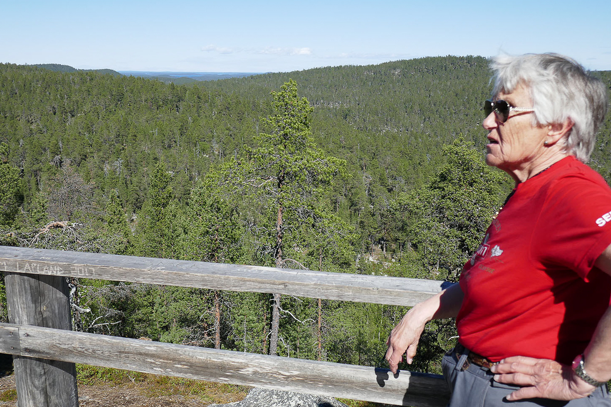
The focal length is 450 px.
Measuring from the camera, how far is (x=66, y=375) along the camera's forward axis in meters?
2.38

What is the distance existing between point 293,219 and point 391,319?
21.2 meters

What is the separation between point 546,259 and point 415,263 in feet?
108

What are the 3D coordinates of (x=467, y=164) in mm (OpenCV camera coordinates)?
(6934, -1665, 19001)

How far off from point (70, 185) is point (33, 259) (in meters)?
37.0

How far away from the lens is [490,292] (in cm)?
130

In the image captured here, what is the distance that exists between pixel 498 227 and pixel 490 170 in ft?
68.2

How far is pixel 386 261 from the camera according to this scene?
63.7 m

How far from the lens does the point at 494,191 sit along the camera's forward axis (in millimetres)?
19236

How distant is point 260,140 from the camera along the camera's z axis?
13230 millimetres

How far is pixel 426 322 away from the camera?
5.40 ft

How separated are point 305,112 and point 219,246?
737 cm

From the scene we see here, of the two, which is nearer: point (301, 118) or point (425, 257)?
point (301, 118)

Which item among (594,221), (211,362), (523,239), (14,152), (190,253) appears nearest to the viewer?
(594,221)

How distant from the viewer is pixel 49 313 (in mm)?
2248

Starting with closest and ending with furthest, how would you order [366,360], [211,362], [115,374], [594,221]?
[594,221]
[211,362]
[115,374]
[366,360]

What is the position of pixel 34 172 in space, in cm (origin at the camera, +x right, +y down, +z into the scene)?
(-4736, -541, 7970)

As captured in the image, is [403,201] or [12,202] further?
[12,202]

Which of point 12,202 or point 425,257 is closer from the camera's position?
point 425,257

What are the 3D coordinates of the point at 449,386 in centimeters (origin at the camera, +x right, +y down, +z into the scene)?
(49, 63, 153)

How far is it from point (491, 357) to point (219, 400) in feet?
18.0

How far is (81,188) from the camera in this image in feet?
112

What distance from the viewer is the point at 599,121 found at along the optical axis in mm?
1324
